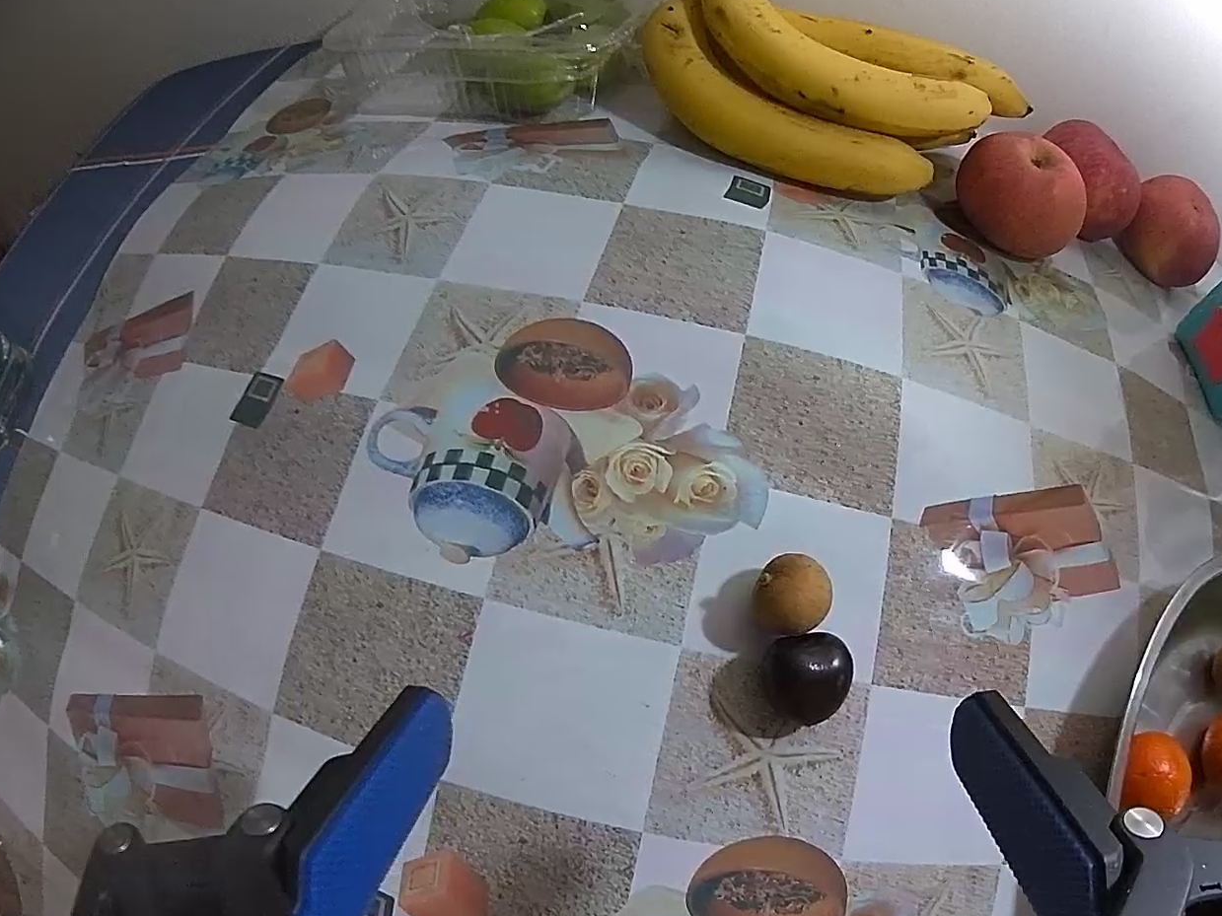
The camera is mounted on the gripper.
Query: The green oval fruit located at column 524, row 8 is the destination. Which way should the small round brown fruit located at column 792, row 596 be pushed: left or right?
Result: left
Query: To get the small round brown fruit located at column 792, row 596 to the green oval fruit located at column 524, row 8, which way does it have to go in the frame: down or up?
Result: up
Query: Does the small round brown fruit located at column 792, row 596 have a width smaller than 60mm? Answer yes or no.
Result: yes
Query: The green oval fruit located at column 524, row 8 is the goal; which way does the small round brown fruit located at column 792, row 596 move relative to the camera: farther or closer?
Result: farther
